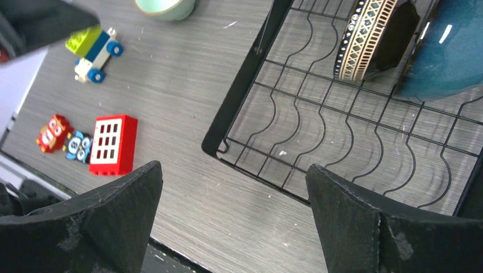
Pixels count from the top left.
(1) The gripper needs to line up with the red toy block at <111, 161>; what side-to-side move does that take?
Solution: left by 7.9 in
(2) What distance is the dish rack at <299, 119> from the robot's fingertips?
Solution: 8.7 in
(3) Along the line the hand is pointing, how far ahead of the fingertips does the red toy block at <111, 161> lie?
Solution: 5.7 in
